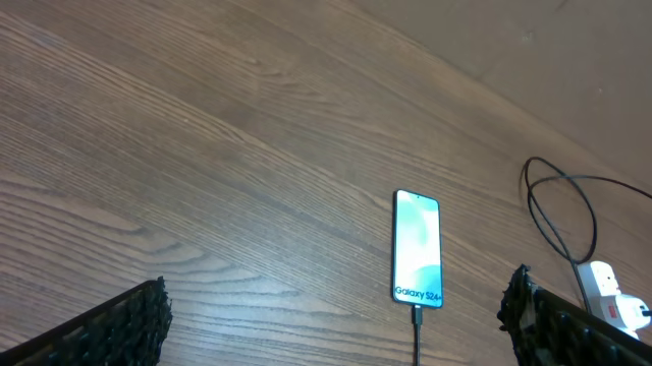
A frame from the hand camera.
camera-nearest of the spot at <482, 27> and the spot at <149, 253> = spot at <149, 253>
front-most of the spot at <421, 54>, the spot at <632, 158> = spot at <421, 54>
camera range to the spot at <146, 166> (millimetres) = 366
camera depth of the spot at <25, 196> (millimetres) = 314
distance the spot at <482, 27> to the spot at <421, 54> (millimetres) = 115
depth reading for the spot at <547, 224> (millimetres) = 594
